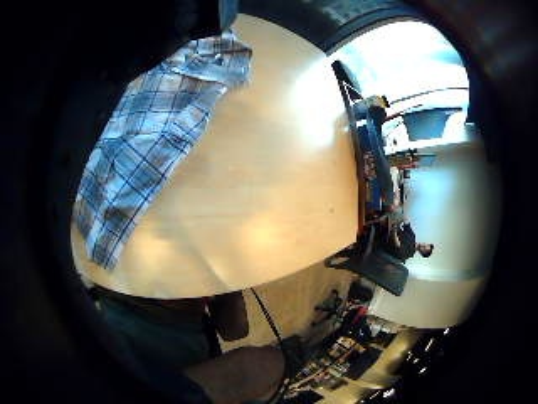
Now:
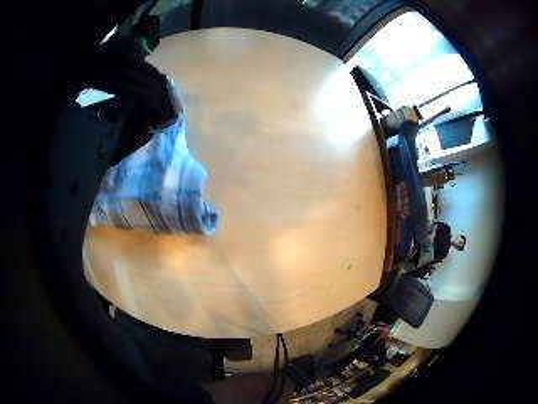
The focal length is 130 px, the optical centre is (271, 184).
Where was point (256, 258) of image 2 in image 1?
[256, 180]
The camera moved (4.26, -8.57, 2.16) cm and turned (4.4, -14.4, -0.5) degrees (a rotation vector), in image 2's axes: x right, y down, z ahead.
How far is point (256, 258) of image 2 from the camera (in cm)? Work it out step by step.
Same point in image 1: (256, 180)
Lens distortion: too large to triangulate
Depth by eye ~ 15.0 cm
